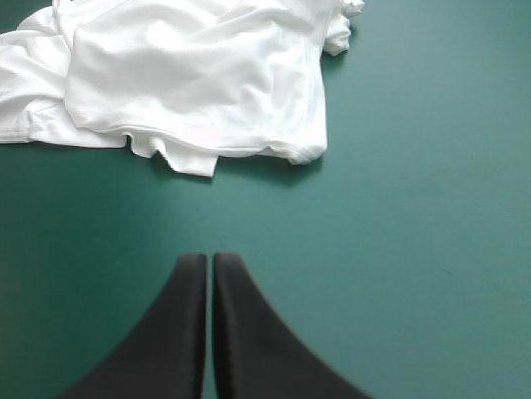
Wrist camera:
Question: Depth estimate for the T-shirt near column 181, row 73, please.
Answer: about 39.5 centimetres

Question: does the gripper need to shift left to line up with the T-shirt near column 181, row 73
Answer: yes

